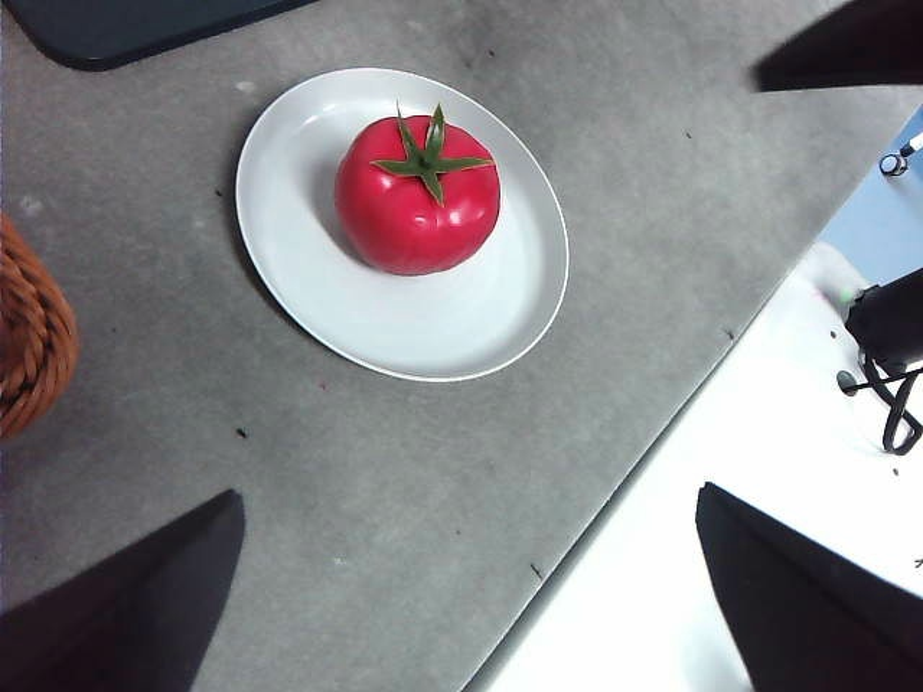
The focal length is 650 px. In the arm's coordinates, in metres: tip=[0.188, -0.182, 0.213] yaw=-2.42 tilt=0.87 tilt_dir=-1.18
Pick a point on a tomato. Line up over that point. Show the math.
Tomato: at (417, 195)
Spot straight below the gripper: (317, 598)
Gap right in the image ≈ 0.018 m
Gap up in the image ≈ 0.169 m
Image right, in the arm's axes = (cos(yaw), sin(yaw)) = (cos(-2.42), sin(-2.42)) = (-0.751, -0.661)
Image up, in the arm's axes = (-sin(yaw), cos(yaw)) = (0.661, -0.751)
Move = gap right × image right + gap up × image up = 0.018 × (-0.751, -0.661) + 0.169 × (0.661, -0.751) = (0.098, -0.139) m
Goal = tip + move = (0.188, -0.182) + (0.098, -0.139) = (0.286, -0.321) m
Length of the move = √(0.098² + (-0.139)²) = 0.170 m
Lined up to begin with (within 0.02 m)? 0.170 ≥ 0.02, so no
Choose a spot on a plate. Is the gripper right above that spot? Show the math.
Plate: at (302, 273)
Spot straight below the gripper: (317, 598)
Gap right in the image ≈ -0.025 m
Gap up in the image ≈ 0.149 m
Image right, in the arm's axes = (cos(yaw), sin(yaw)) = (cos(-2.42), sin(-2.42)) = (-0.751, -0.661)
Image up, in the arm's axes = (-sin(yaw), cos(yaw)) = (0.661, -0.751)
Move = gap right × image right + gap up × image up = -0.025 × (-0.751, -0.661) + 0.149 × (0.661, -0.751) = (0.117, -0.095) m
Goal = tip + move = (0.188, -0.182) + (0.117, -0.095) = (0.305, -0.277) m
Length of the move = √(0.117² + (-0.095)²) = 0.151 m
Lined up (within 0.02 m)? 0.151 ≥ 0.02, so no
